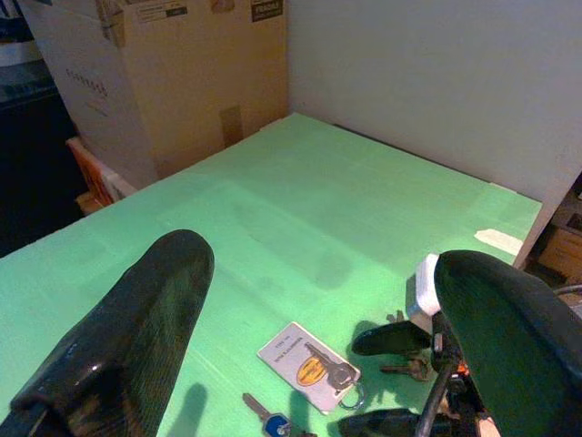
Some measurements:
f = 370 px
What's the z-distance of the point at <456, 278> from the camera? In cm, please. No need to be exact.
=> Looks like 9 centimeters.
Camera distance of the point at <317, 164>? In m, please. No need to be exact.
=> Somewhere near 0.59 meters.
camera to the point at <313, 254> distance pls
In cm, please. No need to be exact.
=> It's roughly 44 centimeters from the lens.
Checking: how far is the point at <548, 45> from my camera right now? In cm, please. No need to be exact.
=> That's 44 centimeters.
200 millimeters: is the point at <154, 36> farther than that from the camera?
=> yep
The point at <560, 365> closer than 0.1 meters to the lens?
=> yep
